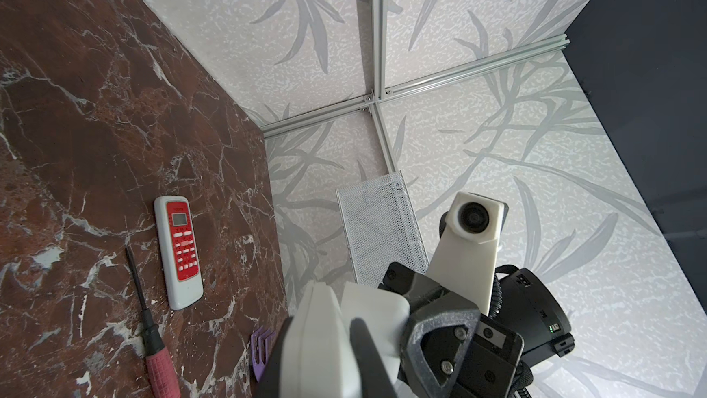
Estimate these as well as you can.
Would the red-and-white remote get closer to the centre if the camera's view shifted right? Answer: No.
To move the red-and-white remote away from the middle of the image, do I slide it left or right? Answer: Left.
